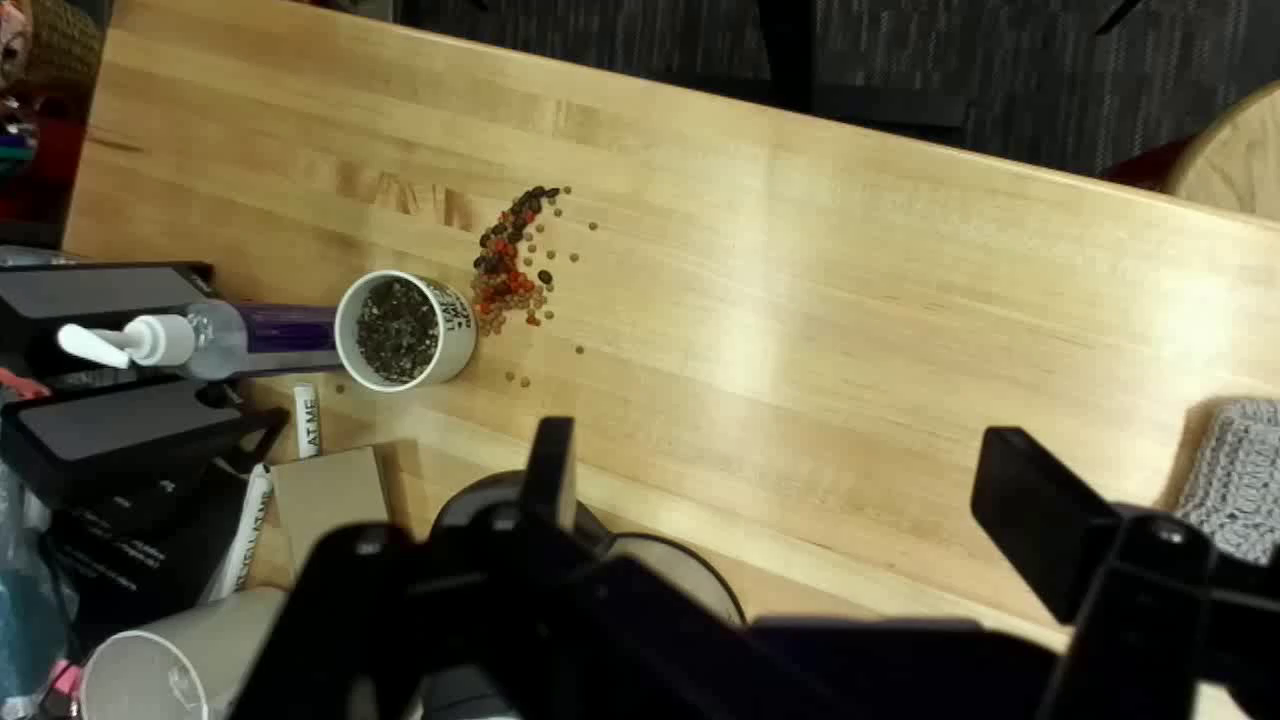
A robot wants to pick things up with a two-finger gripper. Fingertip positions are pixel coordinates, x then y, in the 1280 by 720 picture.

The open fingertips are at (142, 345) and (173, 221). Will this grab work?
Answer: No

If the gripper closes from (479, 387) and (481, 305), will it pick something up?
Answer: No

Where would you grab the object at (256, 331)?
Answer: [[135, 406], [161, 283]]

